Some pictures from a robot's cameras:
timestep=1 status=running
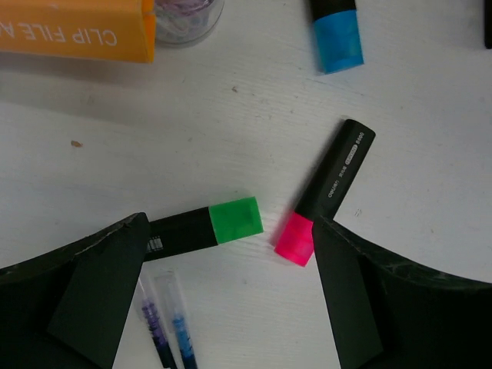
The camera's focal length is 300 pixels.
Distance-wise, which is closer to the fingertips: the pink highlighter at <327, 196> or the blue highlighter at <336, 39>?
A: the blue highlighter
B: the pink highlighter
B
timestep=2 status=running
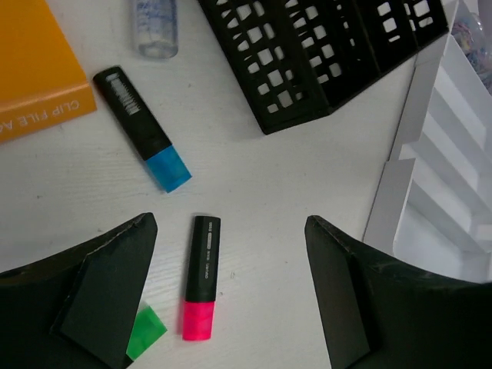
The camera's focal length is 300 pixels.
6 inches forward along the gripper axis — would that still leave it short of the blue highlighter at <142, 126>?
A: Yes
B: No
B
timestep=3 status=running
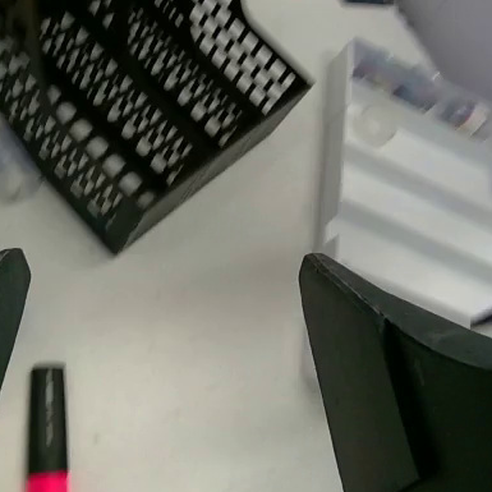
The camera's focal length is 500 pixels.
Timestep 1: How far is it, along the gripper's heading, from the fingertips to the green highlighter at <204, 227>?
0.9 inches
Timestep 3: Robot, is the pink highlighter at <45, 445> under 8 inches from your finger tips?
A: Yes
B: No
B
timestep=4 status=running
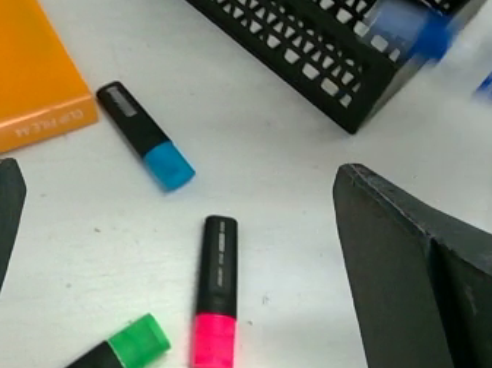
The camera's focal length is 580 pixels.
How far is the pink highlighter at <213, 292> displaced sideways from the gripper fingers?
0.6 inches right
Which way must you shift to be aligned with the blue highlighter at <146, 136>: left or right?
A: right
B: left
B
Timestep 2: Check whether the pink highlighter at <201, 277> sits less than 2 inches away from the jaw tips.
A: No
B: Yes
A
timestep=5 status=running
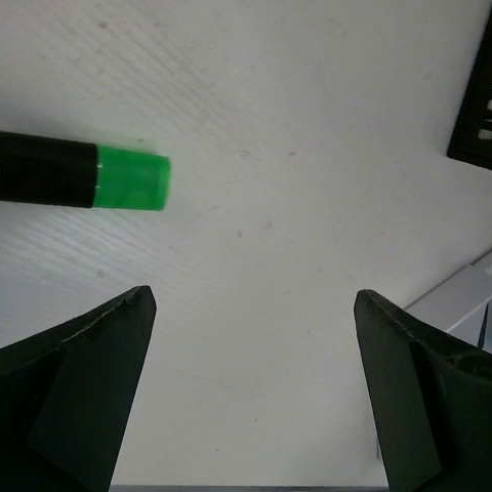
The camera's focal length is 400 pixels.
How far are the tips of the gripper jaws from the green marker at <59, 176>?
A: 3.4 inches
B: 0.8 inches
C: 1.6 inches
A
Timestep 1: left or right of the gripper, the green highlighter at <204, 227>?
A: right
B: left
B
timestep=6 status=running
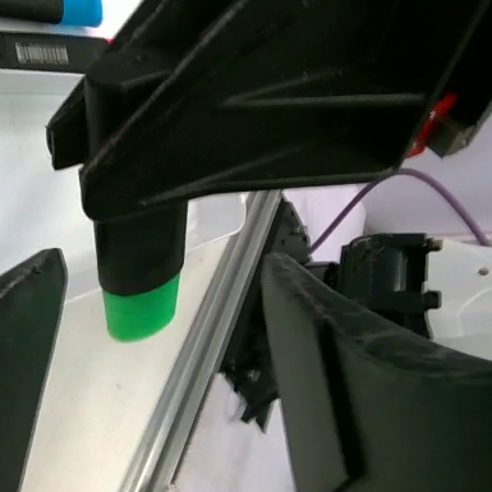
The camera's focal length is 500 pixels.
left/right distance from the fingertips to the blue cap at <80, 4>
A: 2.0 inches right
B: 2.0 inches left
B
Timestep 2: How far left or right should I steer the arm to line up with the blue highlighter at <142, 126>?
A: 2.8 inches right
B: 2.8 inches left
B
